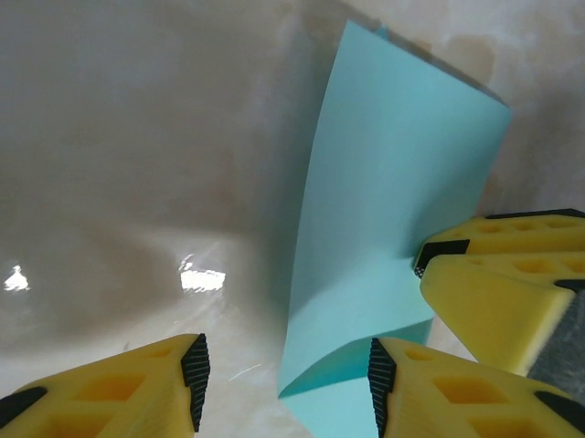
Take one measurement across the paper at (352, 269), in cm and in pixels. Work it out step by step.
Actual size ≈ 14.1 cm
Edge pixels: (297, 415), (430, 65)
Size in the image = √((430 - 297)² + (415 - 65)²) = 374 px
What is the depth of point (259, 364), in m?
0.129
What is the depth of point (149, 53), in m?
0.080
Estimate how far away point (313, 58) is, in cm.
9.7
